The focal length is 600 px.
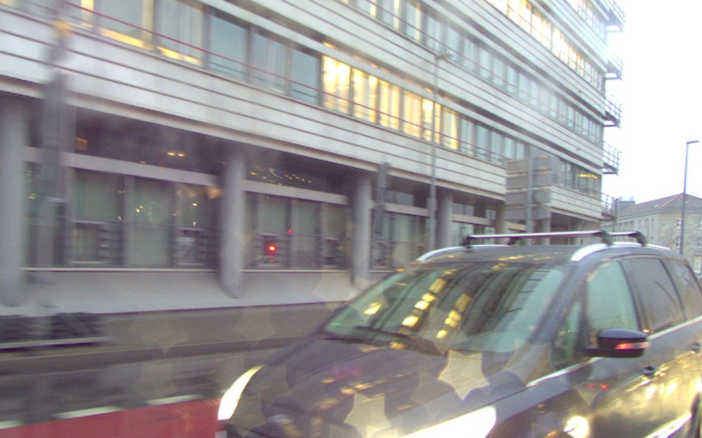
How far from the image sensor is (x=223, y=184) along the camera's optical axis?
1563 centimetres

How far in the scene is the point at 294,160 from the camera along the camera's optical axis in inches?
735

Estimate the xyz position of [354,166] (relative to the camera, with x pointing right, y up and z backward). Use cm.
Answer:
(5, 161, -1969)

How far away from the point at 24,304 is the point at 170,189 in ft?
17.0

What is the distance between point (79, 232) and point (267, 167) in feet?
20.7

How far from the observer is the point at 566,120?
1417 inches

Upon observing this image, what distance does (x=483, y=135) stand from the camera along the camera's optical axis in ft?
88.1

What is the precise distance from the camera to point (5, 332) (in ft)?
27.0

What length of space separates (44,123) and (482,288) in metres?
7.81

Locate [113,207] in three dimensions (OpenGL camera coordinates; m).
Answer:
(-5.66, 0.29, -13.62)

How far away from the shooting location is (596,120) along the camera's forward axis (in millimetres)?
40509

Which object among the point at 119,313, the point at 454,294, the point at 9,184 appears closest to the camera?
the point at 454,294

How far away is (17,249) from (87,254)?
216 centimetres

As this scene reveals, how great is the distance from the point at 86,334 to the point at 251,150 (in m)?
8.56

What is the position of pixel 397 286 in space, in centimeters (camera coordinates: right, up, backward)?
(35, -51, -471)

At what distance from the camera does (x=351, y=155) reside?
19046 millimetres

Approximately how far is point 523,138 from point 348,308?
27561mm

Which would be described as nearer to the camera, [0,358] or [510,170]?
[0,358]

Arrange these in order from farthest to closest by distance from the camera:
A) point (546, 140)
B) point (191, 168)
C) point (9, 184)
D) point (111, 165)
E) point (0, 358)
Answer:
point (546, 140) > point (191, 168) > point (111, 165) > point (9, 184) > point (0, 358)

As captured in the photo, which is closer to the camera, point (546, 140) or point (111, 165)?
point (111, 165)

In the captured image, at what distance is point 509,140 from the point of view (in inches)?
1142

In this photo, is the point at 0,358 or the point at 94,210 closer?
the point at 0,358

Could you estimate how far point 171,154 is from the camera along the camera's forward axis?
14.8 metres
